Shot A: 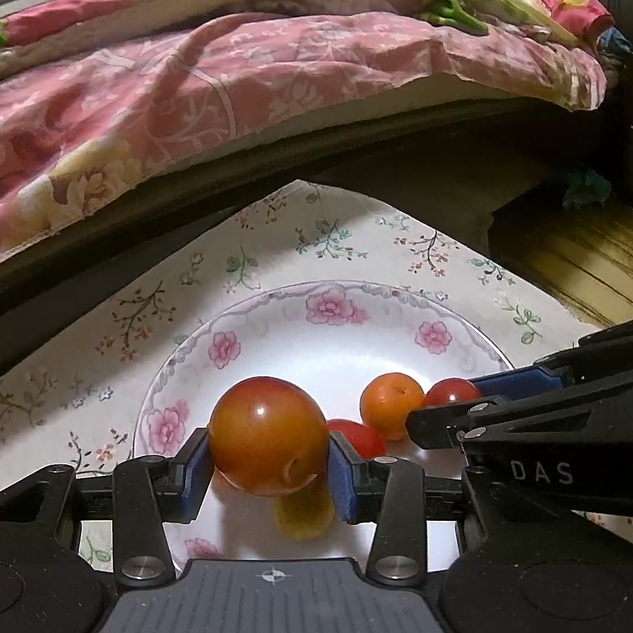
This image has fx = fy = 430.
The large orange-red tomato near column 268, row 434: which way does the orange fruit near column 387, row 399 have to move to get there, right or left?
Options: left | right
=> left
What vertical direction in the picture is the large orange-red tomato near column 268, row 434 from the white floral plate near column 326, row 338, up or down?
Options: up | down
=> down
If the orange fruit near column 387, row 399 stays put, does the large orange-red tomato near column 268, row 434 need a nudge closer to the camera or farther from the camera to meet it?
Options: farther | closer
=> farther
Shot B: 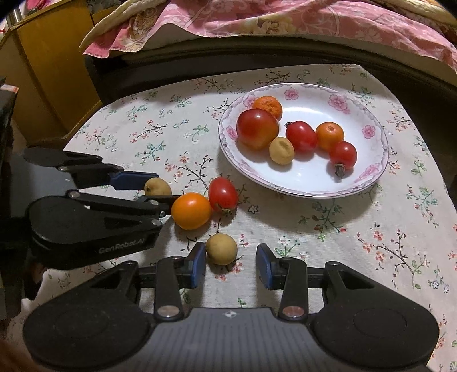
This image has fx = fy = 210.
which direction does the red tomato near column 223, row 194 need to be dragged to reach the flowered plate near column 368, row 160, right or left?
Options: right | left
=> right
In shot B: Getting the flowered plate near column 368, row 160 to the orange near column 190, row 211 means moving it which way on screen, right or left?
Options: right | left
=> left
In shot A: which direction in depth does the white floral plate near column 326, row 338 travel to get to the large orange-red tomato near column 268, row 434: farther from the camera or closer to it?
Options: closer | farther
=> closer
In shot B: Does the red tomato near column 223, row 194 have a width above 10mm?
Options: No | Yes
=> Yes
